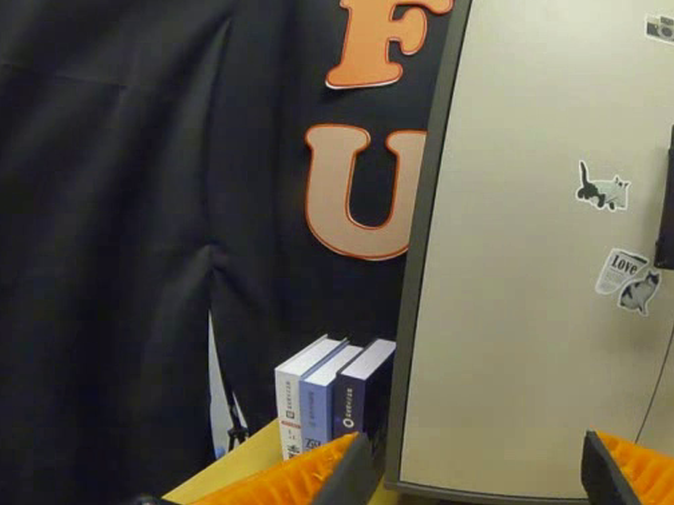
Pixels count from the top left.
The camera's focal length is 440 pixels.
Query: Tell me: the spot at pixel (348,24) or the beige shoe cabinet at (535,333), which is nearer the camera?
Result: beige shoe cabinet at (535,333)
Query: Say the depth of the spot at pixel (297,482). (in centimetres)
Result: 12
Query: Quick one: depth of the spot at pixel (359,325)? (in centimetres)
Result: 96
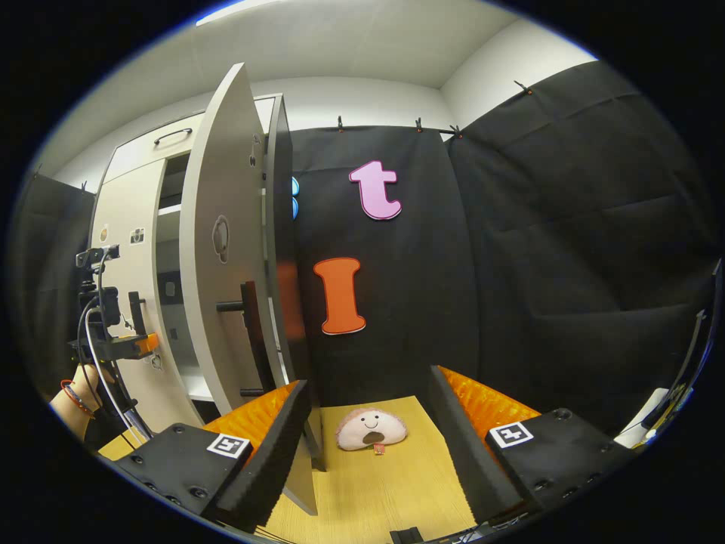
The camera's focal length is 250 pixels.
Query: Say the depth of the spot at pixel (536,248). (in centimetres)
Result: 72
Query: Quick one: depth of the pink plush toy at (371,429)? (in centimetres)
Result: 58
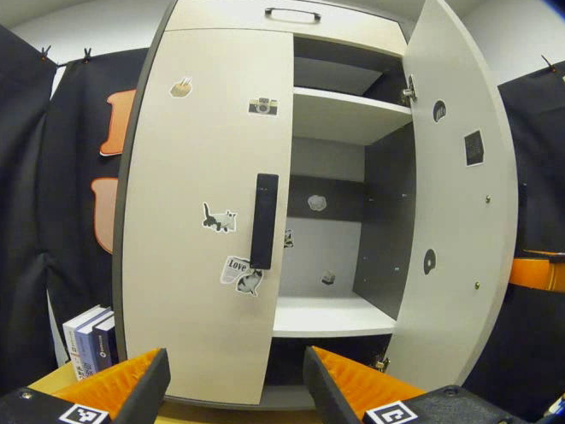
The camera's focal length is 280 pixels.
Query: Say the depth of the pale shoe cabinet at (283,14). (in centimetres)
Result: 42
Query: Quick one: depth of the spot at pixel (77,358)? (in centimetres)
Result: 37
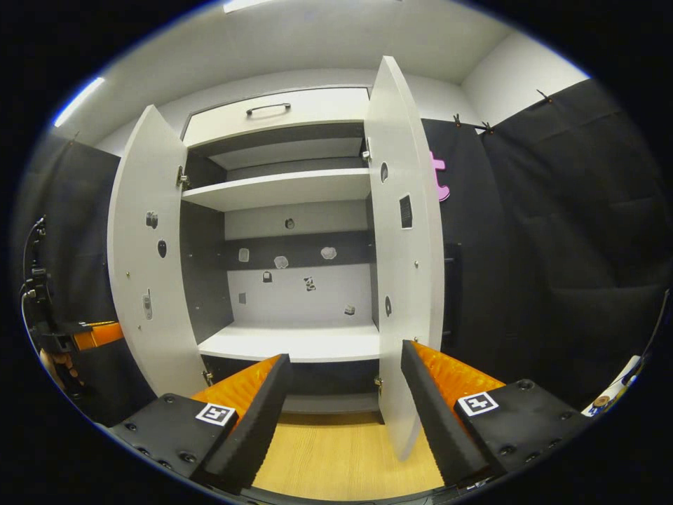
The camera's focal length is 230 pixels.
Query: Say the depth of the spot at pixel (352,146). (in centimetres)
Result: 64
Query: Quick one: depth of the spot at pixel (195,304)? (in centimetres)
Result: 53
